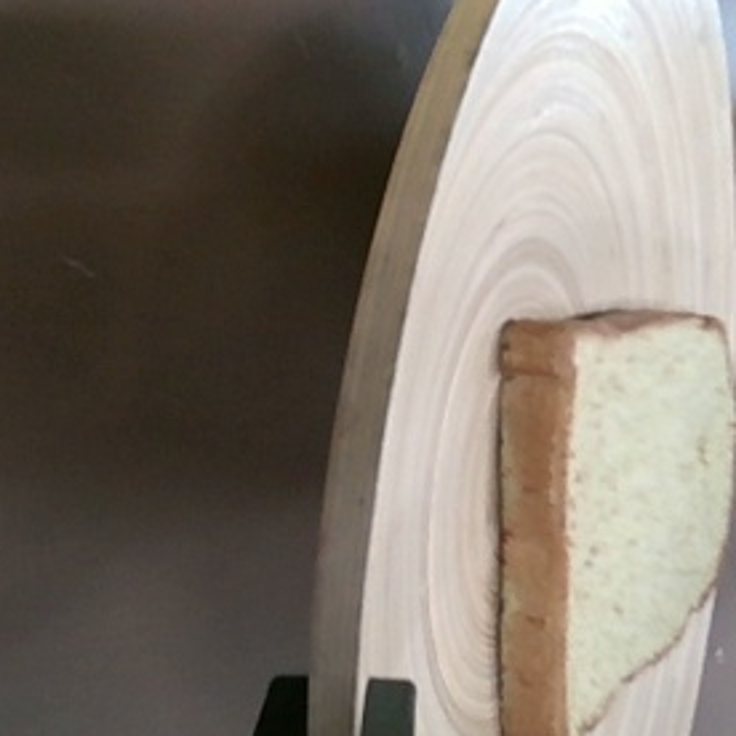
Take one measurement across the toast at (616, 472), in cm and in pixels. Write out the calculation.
Physical size ~ 10.4 cm
Edge pixels: (616, 313), (616, 697)
Size in the image = 697 - 313 = 384 px
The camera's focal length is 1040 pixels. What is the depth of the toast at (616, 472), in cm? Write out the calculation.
Depth = focal length * physical size / size in the image = 1040 * 10.4 / 384 = 28.2 cm
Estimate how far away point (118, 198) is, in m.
0.241
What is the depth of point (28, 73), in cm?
21.9
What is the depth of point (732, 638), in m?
0.597
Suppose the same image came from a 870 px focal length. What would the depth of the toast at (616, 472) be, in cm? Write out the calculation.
Depth = focal length * physical size / size in the image = 870 * 10.4 / 384 = 23.6 cm
